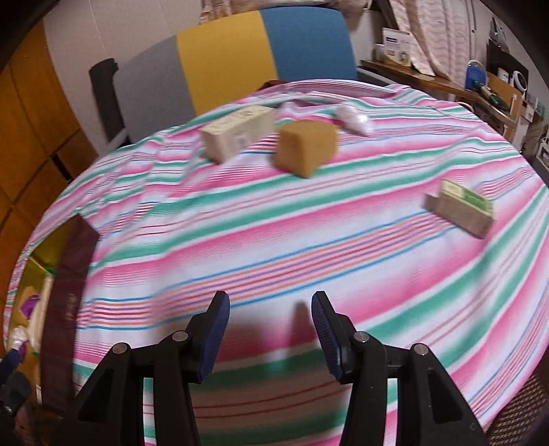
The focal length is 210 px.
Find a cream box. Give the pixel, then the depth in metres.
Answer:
[237,131], 0.246 metres

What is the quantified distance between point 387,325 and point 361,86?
578 mm

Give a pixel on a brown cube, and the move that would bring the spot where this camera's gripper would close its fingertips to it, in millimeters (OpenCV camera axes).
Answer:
(304, 148), offset (35, -131, 73)

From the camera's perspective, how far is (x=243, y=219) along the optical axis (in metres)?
0.205

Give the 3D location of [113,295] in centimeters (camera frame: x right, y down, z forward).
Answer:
(-16.4, 5.8, 17.1)

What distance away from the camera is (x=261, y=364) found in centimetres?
12.4

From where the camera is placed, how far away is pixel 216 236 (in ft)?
0.646

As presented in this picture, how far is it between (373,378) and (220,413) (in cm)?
11.4

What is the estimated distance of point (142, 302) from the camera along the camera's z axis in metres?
0.170

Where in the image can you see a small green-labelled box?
(464, 211)

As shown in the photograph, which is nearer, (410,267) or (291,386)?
(291,386)

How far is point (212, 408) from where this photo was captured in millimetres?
108

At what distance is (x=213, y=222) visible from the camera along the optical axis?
208 mm

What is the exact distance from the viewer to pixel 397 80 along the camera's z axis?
638 mm

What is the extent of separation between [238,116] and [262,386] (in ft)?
1.016

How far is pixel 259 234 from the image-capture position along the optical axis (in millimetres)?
191

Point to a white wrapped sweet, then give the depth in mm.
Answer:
(353, 117), 269 mm

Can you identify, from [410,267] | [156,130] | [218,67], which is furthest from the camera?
[156,130]

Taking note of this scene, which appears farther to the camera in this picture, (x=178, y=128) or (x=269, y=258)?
(x=178, y=128)

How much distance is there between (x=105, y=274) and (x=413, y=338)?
0.984ft

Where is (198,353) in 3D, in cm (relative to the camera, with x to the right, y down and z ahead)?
(-2.7, 4.4, 6.9)
